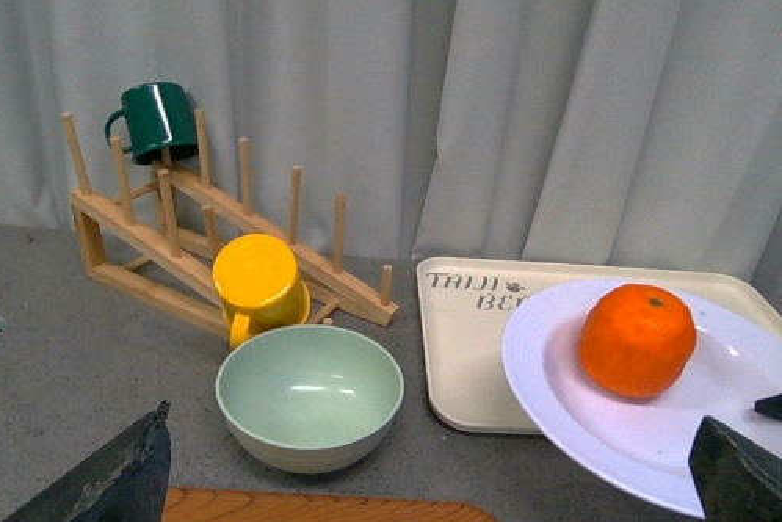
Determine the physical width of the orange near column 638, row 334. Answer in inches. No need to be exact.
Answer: The orange near column 638, row 334: about 3 inches.
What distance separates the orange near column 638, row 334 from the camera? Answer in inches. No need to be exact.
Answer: I'd estimate 17 inches.
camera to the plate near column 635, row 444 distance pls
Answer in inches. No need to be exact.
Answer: Looks like 18 inches.
